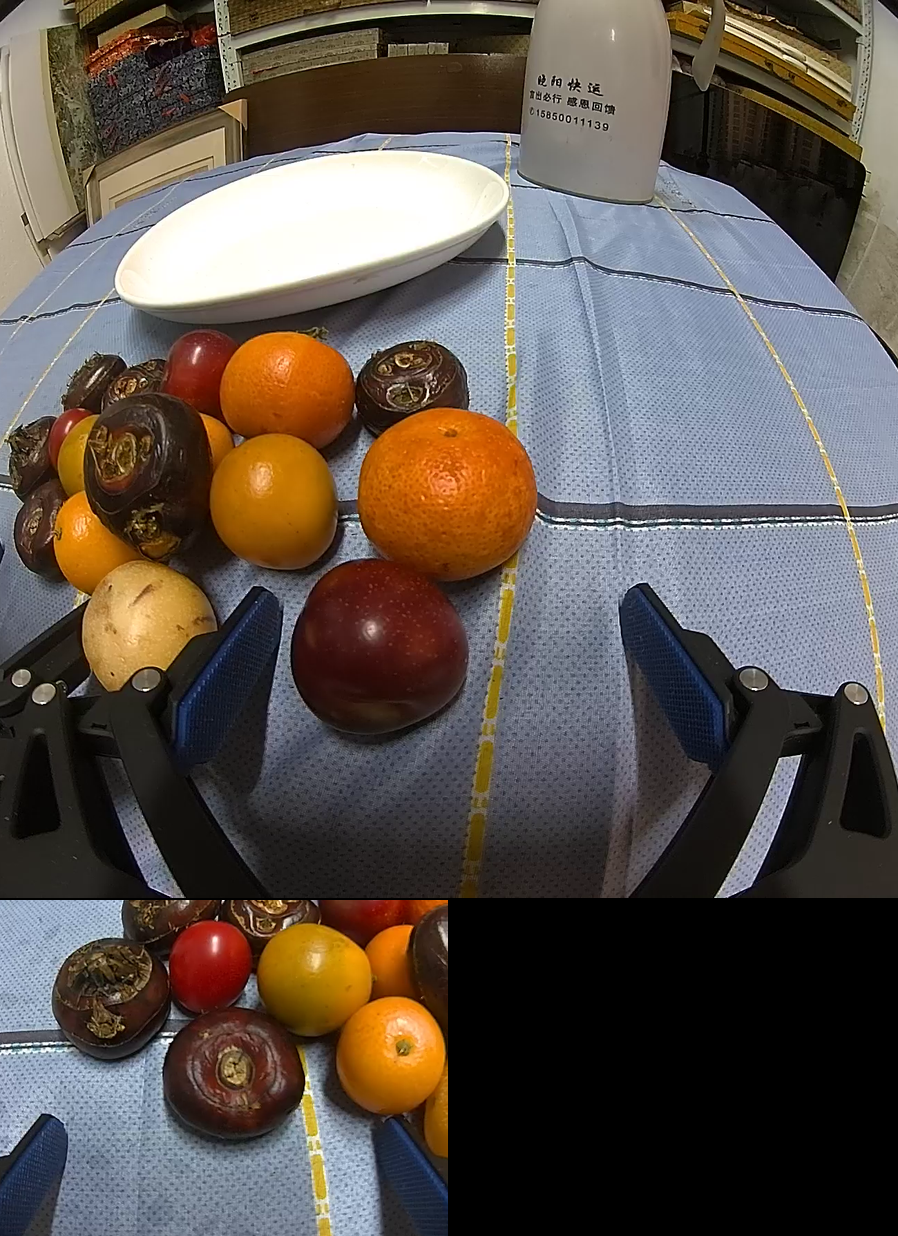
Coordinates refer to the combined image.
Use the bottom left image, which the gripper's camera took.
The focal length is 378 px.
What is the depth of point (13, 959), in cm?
15.4
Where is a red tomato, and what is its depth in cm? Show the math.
Position in the image: (210, 965)
Opposite edges: (170, 975), (252, 955)
Size in pixels = √((252 - 170)² + (975 - 955)²) = 84 px
True size ≈ 2.9 cm
Distance = focal length · true size / size in pixels = 378 · 2.9 / 84 = 13.1 cm
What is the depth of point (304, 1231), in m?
0.10
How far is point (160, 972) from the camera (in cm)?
12.6
